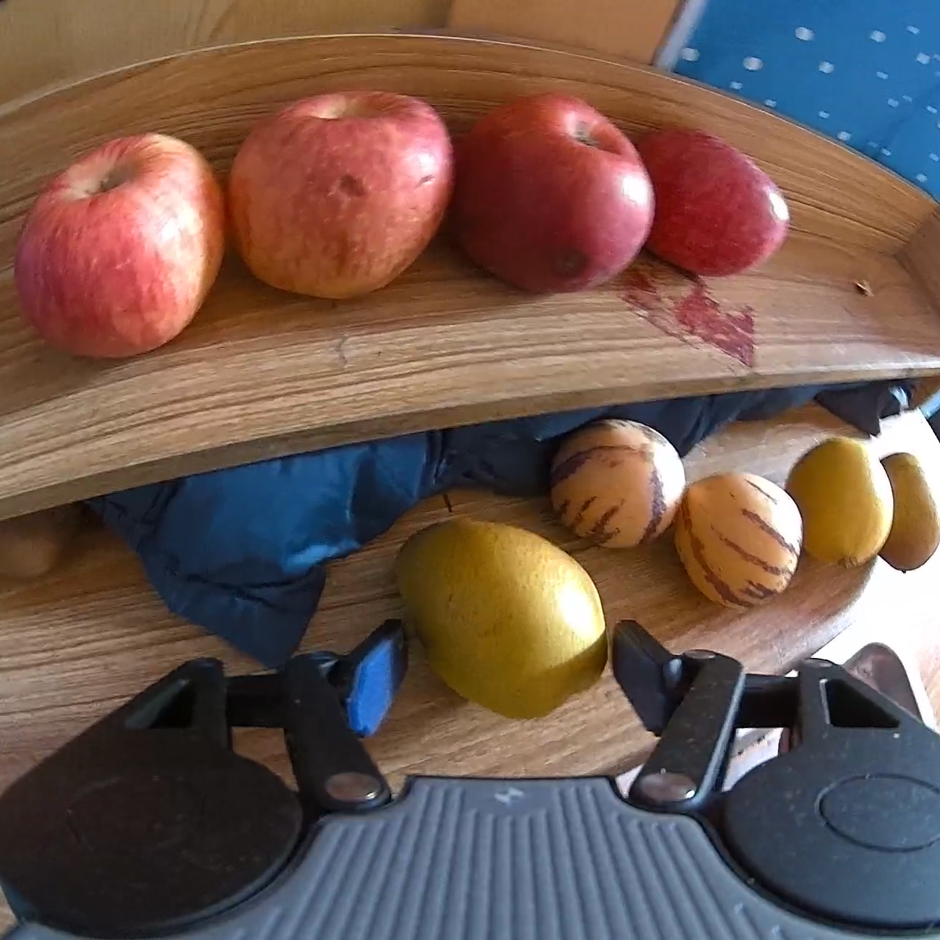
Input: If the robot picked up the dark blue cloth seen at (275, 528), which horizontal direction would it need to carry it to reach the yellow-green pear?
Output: right
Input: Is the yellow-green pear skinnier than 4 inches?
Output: Yep
